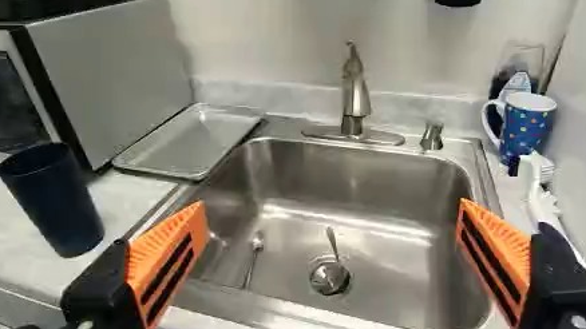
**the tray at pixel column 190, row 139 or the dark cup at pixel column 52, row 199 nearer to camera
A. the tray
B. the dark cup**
B. the dark cup

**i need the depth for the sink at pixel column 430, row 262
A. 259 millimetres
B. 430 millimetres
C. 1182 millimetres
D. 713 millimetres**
D. 713 millimetres

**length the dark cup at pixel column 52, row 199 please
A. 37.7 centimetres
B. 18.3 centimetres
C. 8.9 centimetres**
B. 18.3 centimetres

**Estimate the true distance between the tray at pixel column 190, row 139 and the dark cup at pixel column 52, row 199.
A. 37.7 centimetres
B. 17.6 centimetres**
A. 37.7 centimetres

